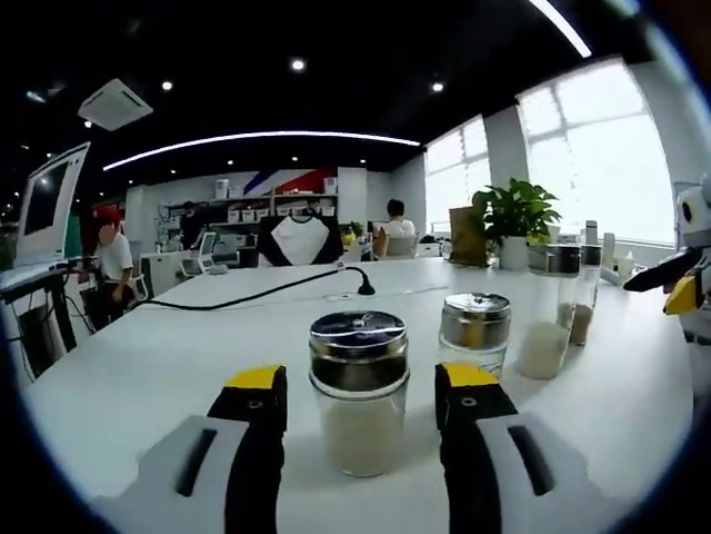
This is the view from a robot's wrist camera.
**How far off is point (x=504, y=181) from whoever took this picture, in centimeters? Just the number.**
235.7

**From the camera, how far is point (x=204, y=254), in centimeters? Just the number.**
256.4

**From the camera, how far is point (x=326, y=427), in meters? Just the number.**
0.096

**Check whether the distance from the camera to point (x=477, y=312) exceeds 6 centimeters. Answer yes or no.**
yes

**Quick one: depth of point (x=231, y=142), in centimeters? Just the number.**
366.6

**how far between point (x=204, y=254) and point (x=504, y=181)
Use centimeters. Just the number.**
392.3

